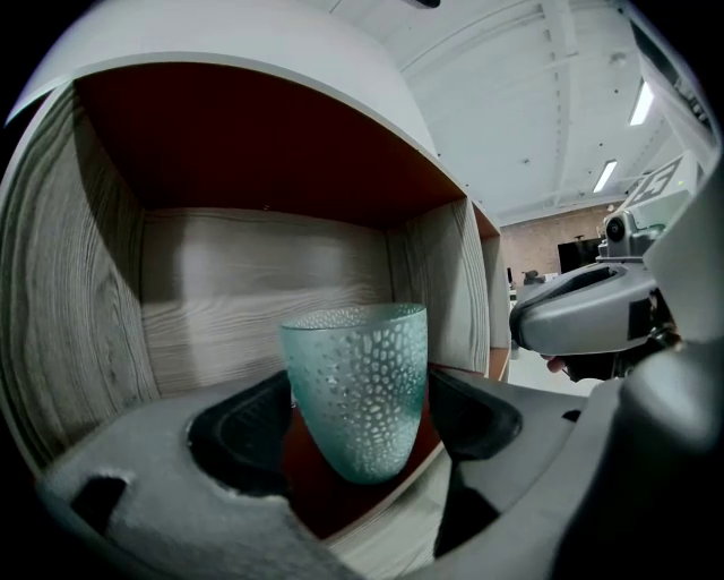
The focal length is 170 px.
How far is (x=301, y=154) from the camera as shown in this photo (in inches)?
3.58

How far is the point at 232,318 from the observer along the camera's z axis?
0.130m

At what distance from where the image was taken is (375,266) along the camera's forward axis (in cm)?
24.5

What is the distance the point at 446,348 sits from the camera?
0.655 feet

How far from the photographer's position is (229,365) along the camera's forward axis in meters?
0.122

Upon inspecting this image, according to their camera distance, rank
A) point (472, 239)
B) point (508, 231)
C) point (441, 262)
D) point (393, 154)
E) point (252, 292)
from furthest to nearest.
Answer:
point (508, 231), point (441, 262), point (472, 239), point (252, 292), point (393, 154)

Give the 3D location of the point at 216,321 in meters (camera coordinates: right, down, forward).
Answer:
(-0.127, 0.028, 0.121)

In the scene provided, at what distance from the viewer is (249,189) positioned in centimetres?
11.4

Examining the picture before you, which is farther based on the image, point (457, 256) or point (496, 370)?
point (496, 370)

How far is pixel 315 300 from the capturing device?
18.4cm

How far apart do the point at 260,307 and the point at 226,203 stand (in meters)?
0.103

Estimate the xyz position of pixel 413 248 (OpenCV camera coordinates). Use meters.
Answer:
(0.070, -0.055, 0.226)

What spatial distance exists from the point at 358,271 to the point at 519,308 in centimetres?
17.9

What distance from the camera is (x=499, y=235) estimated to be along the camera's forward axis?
31.5 cm

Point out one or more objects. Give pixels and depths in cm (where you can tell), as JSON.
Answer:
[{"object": "red floor", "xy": [329, 500]}, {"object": "shelf", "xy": [204, 306], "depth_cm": 11.5}, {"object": "cup", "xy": [356, 374]}]

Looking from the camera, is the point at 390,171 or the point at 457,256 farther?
the point at 457,256

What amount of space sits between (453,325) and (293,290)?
188 mm

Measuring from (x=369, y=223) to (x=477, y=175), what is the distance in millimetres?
3160
